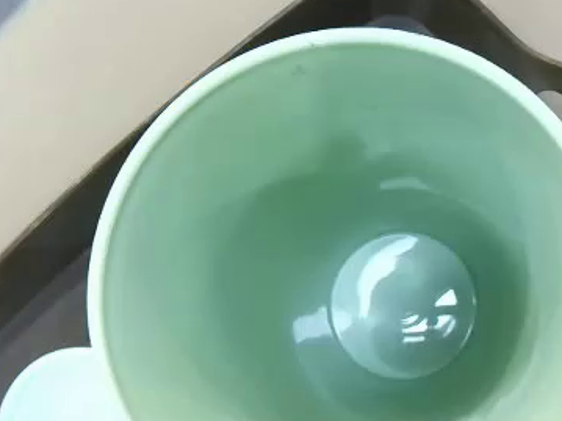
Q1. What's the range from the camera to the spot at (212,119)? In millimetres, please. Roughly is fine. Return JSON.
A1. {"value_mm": 104}

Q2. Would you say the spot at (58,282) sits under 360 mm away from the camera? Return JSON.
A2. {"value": true}

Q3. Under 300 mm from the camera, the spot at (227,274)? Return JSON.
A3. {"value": true}

